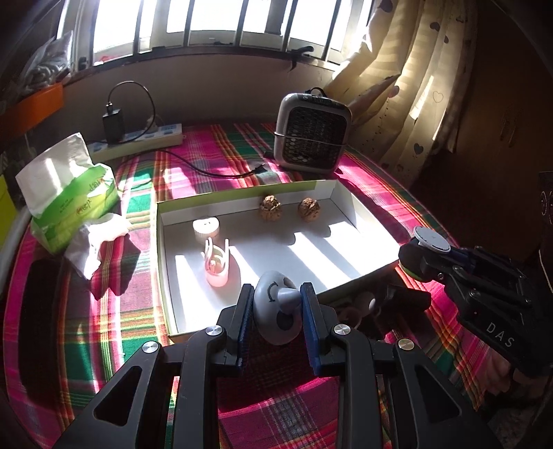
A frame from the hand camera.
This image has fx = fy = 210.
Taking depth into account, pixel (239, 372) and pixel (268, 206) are 19 centimeters apart.
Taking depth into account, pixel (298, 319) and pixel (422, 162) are 98 centimeters apart.
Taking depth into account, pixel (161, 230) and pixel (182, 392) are 19 centimeters apart.
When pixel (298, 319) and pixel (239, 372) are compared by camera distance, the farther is pixel (298, 319).
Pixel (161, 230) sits 21 centimeters from the camera.
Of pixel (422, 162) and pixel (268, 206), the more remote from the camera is pixel (422, 162).
